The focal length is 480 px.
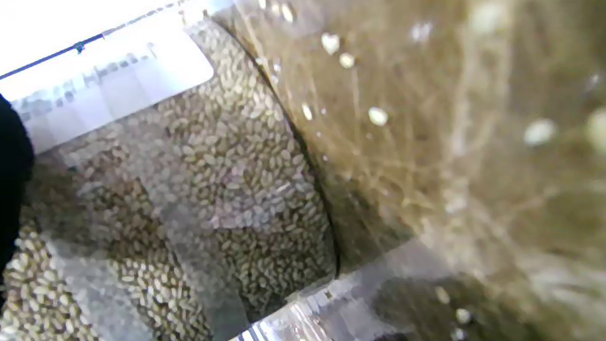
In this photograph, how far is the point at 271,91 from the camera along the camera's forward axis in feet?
0.343

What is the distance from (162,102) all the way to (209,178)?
0.063ft

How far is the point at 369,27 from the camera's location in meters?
0.064

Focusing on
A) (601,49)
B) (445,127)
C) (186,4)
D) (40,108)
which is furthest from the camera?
(186,4)

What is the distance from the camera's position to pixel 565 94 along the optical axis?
0.044 m

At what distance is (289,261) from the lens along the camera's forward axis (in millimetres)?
107

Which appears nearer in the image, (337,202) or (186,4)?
(337,202)

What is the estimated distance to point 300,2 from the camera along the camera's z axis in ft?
0.252

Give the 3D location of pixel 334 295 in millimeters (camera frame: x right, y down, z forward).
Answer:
(8, 35, 136)

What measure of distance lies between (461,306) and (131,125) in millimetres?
69

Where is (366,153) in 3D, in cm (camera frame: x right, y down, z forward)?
(1.0, -0.3, 8.0)

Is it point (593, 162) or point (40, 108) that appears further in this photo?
point (40, 108)

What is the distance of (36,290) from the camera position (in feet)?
0.283

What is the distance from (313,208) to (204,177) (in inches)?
0.96

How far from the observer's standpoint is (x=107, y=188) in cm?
9.1

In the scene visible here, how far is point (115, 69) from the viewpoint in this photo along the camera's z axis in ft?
0.343

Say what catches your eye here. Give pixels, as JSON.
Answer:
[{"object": "clear grain jar", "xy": [171, 205]}]
